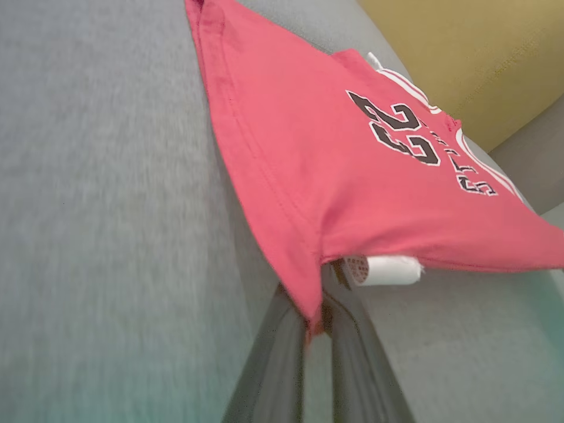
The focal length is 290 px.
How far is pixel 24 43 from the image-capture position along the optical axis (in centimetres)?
13.6

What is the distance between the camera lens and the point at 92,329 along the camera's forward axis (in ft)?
0.309

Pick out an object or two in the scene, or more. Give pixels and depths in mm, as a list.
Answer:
- mustard cushion (484, 52): 621 mm

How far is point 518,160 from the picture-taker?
0.766 meters

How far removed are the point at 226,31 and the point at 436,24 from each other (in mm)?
784

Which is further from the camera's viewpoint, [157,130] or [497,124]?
[497,124]

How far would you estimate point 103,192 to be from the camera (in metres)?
0.117

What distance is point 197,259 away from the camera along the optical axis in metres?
0.121

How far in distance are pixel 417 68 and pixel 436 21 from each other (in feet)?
0.414

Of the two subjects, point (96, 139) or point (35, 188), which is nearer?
point (35, 188)

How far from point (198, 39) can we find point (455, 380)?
277 mm

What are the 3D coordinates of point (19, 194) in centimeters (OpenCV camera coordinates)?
(-8.8, -0.6, 10.4)

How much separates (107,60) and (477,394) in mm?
290

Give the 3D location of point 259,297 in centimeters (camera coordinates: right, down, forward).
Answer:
(-0.9, 3.8, 12.5)

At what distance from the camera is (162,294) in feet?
0.356

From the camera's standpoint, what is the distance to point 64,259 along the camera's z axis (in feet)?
0.329

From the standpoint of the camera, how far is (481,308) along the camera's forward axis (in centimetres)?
21.2

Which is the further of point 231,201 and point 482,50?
point 482,50
